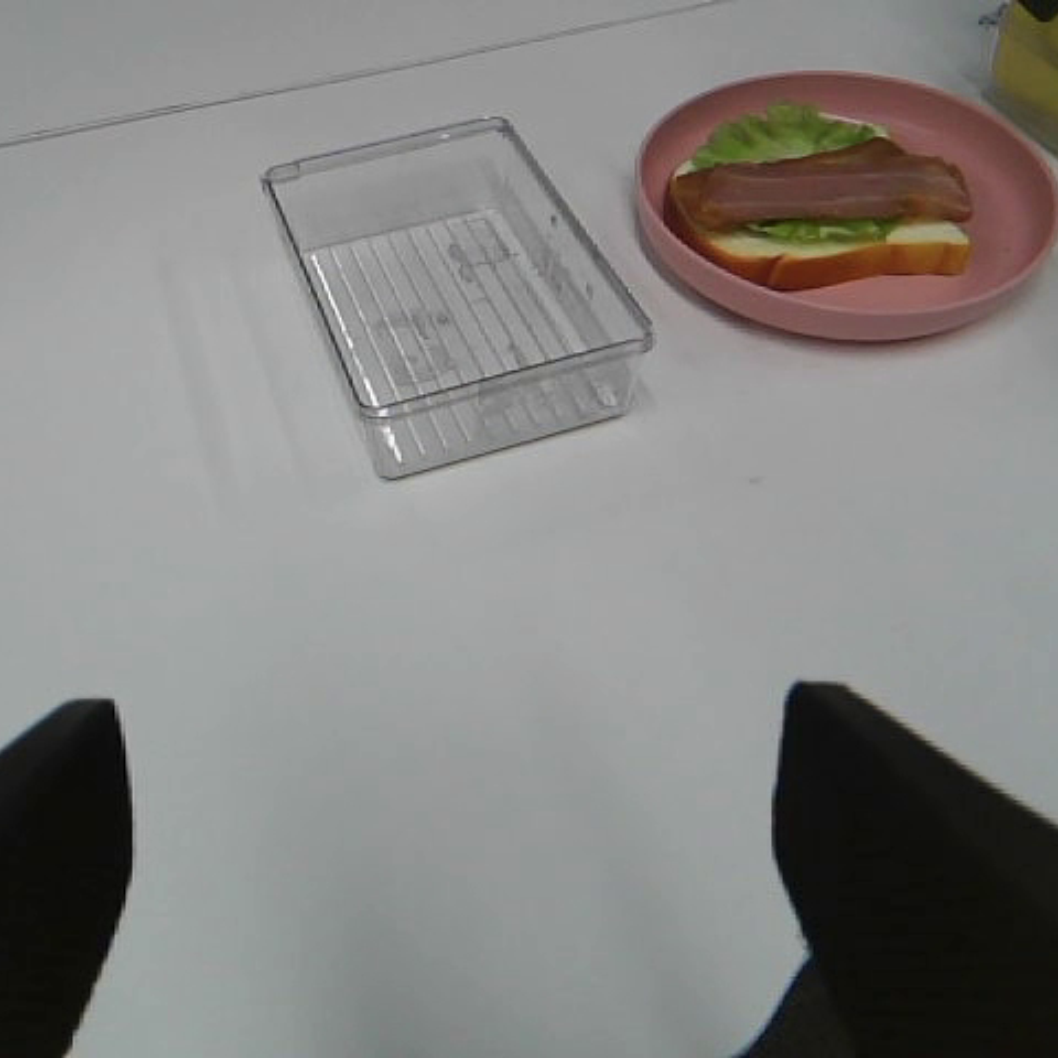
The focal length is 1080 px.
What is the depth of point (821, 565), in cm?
43.8
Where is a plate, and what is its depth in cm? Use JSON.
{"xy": [1015, 225], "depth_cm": 55.5}
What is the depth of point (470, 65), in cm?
71.0
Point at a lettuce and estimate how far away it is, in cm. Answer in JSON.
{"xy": [790, 131], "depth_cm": 59.6}
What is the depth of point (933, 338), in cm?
52.3
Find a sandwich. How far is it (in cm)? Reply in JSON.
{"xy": [799, 199], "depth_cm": 54.7}
